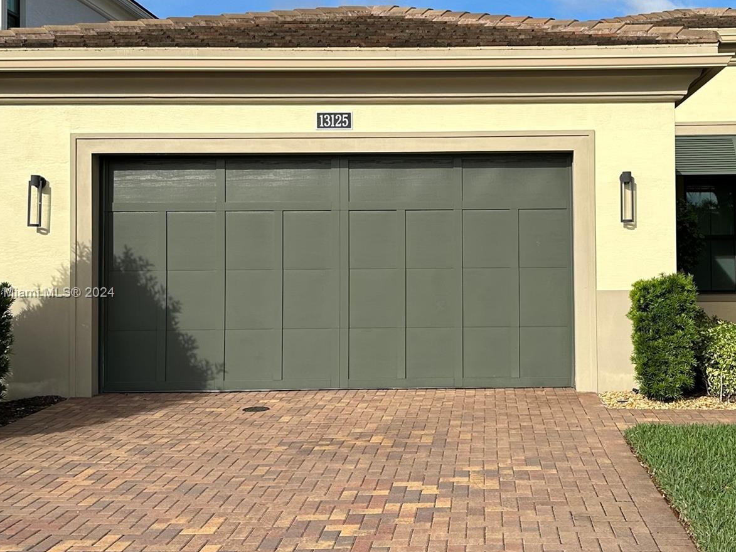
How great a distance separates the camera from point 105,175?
35.0ft

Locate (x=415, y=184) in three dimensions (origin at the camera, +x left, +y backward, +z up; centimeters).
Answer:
(-66, -1046, 125)

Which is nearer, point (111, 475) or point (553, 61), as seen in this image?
point (111, 475)

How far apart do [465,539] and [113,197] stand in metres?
7.59

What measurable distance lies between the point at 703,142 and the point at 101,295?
1058 centimetres

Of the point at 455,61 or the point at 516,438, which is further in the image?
the point at 455,61

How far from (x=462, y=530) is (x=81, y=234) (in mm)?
7217

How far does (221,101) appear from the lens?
33.9 ft

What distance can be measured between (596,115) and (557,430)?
14.6ft

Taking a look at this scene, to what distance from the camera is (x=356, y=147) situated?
10.3m

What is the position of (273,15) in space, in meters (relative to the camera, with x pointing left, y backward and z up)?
(1.39, -11.60, 3.88)

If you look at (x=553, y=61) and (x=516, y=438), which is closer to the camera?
(x=516, y=438)

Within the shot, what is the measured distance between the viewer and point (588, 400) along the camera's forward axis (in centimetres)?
936

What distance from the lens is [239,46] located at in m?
10.3

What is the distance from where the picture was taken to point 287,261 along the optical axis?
10.5 metres

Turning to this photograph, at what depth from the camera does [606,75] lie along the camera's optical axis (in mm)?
9894

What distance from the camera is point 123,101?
10.4 meters

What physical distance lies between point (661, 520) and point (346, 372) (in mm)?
5805

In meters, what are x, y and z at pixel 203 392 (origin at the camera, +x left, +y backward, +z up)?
(2.22, -10.47, -1.59)

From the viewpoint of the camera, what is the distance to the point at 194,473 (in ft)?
21.8

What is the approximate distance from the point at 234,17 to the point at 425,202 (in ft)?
13.4
